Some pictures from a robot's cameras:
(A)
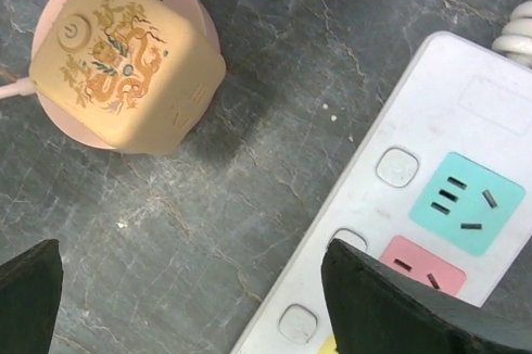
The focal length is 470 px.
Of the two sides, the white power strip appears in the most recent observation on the right.
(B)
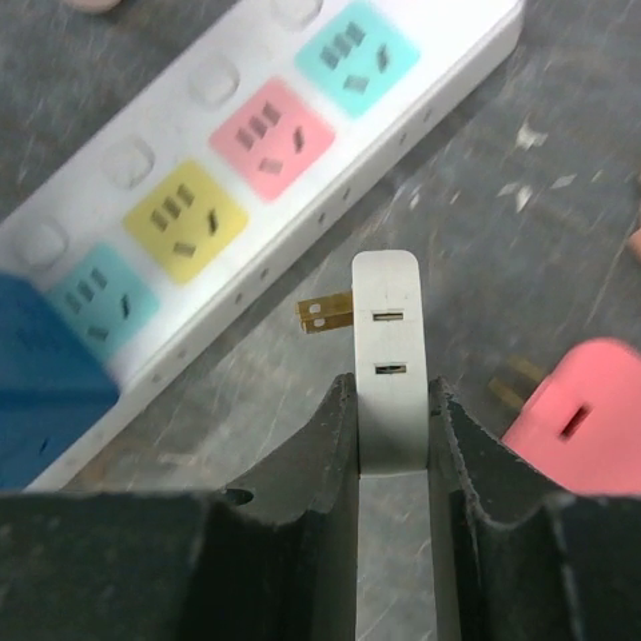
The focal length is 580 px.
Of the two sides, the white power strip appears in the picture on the left.
